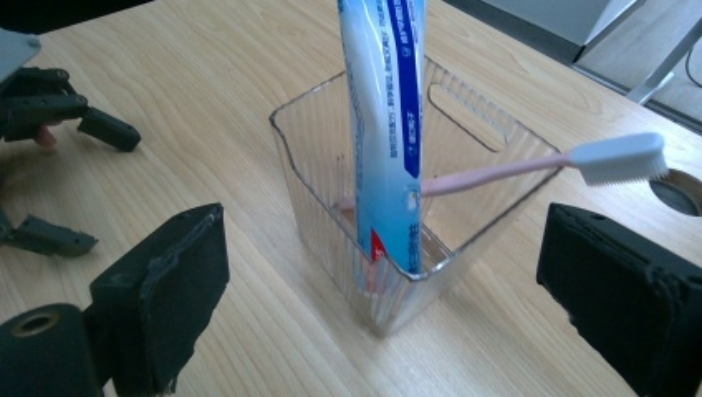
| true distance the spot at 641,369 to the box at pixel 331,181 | 200 mm |
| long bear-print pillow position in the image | long bear-print pillow not found |
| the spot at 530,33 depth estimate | 1480 mm |
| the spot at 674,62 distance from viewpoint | 1233 mm |
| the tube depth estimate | 175 mm |
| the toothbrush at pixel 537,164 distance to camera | 164 mm |
